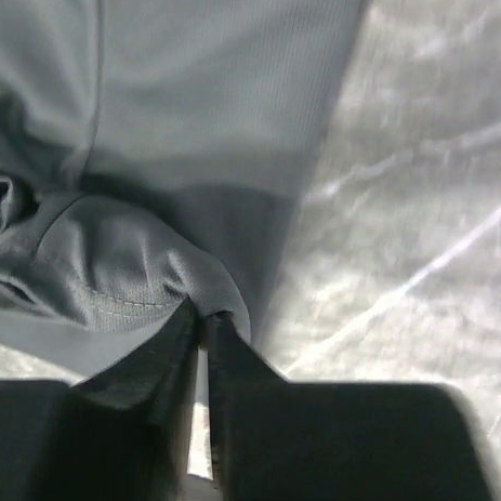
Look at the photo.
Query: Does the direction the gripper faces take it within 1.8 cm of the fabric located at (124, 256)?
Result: no
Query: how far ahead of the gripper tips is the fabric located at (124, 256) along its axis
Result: 1.4 cm
